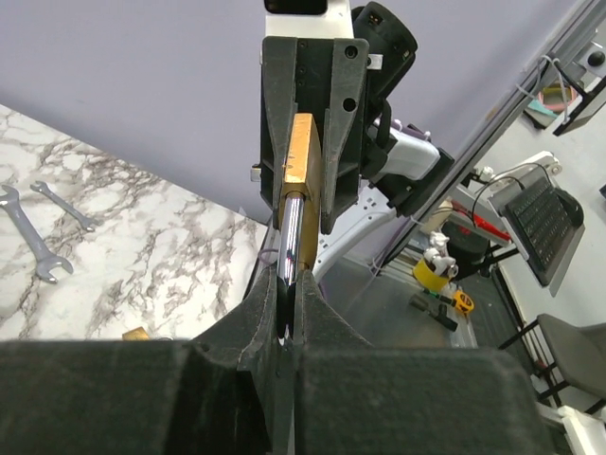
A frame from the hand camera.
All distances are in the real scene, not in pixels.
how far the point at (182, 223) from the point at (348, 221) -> Roughly 37.9 cm.
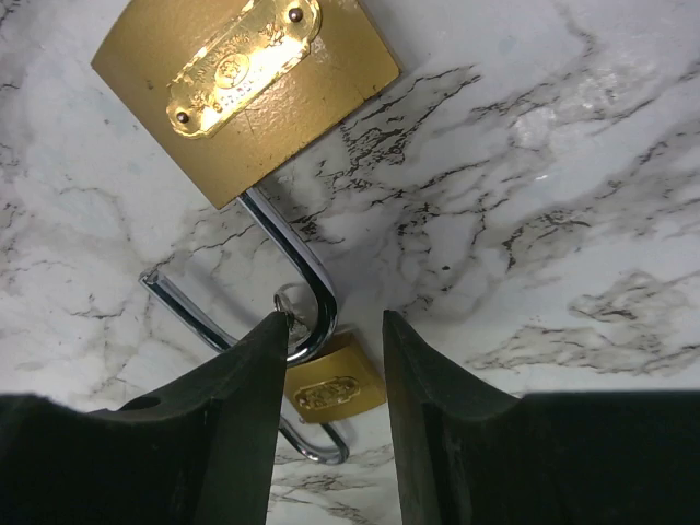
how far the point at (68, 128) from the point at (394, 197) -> Roughly 10.8 cm.
